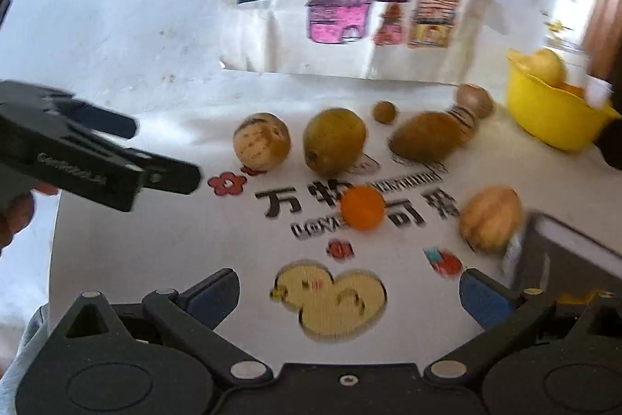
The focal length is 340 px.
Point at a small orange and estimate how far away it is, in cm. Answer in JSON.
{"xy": [361, 203], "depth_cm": 24.7}
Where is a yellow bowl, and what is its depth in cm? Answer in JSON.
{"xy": [559, 118], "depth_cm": 41.6}
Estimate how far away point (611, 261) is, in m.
0.27
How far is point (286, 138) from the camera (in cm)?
28.0
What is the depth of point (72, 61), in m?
0.24
